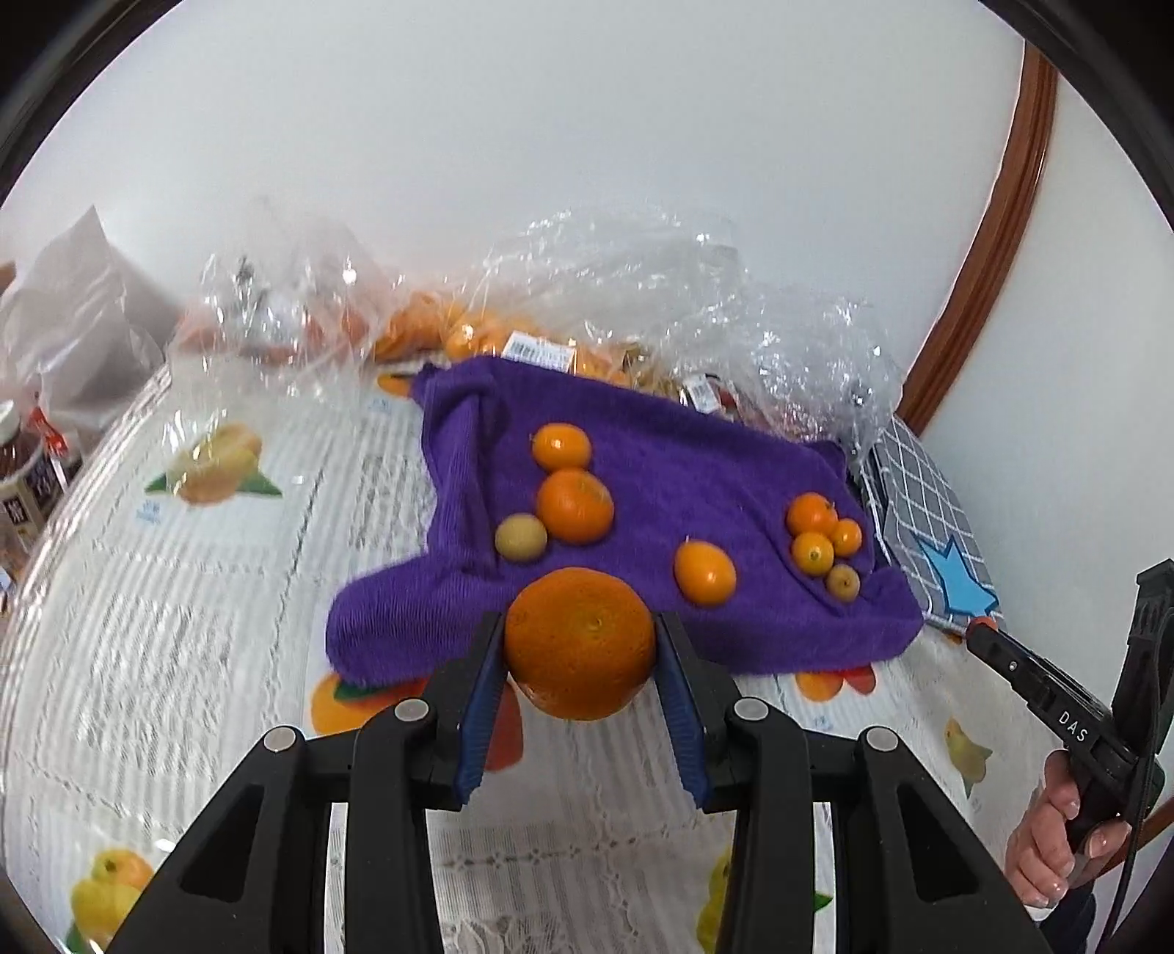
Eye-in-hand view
In this picture, the yellowish fruit at (519, 538) is positioned, with respect to the oval orange fruit at (703, 568), to the left.
Shifting the purple towel at (679, 472) onto where the yellowish fruit at (519, 538) is means going, along the camera's axes, 0.105 m left, 0.042 m down and 0.129 m back.
toward the purple towel at (679, 472), the camera-relative depth direction for the oval orange fruit at (703, 568): farther
